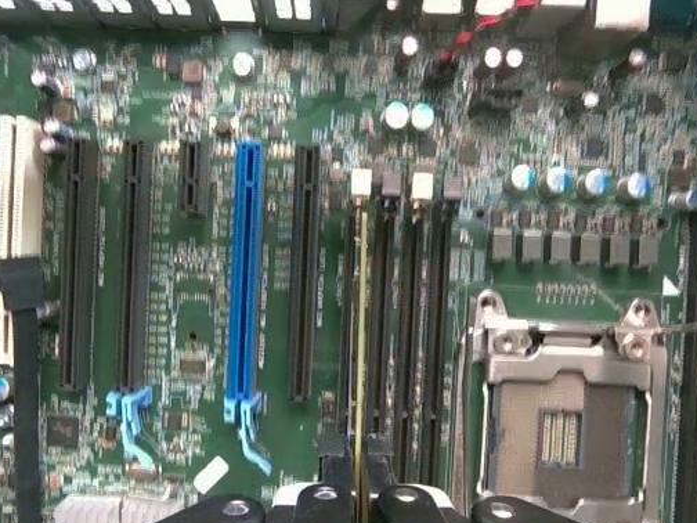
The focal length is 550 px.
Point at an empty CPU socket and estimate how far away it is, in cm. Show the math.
Pixel: (560, 426)
Endpoints: (467, 411), (664, 420)
Size in pixels = sqrt((664 - 467)**2 + (420 - 411)**2) = 197 px
True size ~ 7.3 cm
Distance = focal length * true size / size in pixels = 550 * 7.3 / 197 = 20.4 cm
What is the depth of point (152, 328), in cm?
20.1
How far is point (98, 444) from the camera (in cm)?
20.2
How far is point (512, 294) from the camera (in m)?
0.199
